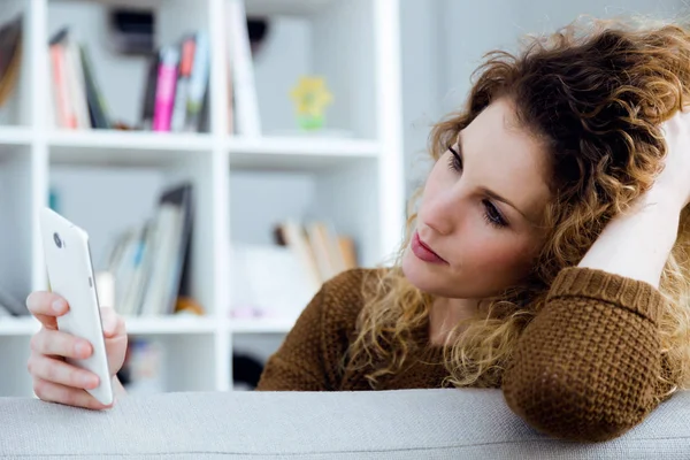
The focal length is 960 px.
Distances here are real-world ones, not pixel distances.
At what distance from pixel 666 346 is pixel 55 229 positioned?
23.4 inches

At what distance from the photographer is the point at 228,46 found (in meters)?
2.50

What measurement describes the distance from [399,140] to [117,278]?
0.82m

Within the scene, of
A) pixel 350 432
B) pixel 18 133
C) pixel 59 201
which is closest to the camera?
pixel 350 432

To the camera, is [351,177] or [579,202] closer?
[579,202]

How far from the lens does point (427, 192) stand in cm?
114

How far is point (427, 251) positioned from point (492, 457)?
1.25ft

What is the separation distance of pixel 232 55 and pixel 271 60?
46 centimetres

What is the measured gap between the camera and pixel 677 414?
840 mm

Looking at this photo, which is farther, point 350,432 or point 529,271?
point 529,271

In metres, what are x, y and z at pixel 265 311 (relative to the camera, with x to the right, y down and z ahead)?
(-0.21, 0.21, 2.50)

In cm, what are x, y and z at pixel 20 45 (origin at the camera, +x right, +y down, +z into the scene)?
(-80, -46, 238)

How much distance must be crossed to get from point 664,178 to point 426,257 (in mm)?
277

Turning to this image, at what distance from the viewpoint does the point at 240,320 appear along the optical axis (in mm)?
2426

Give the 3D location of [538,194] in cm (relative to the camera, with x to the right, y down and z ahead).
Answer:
(21, -4, 107)

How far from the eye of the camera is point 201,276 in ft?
8.07

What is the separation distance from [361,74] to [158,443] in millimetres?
2006

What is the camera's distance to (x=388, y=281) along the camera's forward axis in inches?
53.7

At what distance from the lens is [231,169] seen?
2787 mm

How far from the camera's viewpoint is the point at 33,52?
230 centimetres

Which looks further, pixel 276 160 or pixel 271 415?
pixel 276 160

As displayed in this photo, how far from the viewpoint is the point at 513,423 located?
81 cm

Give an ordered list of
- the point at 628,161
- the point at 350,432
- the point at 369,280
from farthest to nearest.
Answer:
the point at 369,280
the point at 628,161
the point at 350,432
